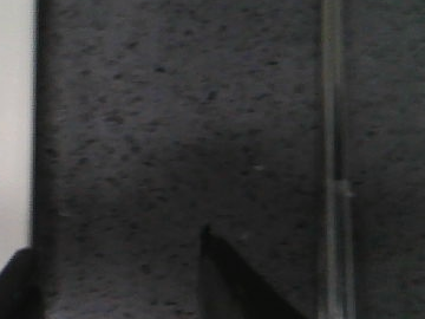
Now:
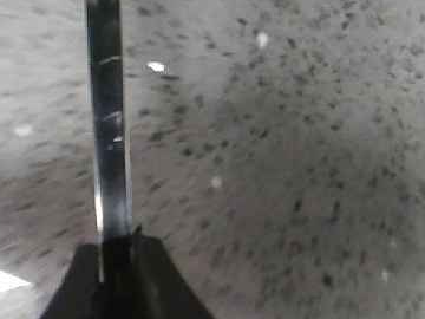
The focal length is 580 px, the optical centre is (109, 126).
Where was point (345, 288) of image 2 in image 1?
out of view
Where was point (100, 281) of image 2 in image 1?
on the gripper
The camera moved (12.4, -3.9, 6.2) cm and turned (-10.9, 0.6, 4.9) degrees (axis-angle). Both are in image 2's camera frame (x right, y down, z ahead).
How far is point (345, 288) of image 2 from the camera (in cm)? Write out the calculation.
In image 1: out of view, so can't triangulate
Estimated depth ≈ 14.8 cm
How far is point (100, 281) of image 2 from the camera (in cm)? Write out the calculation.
In image 1: it moves with the camera, so can't triangulate
Estimated depth ≈ 9.8 cm
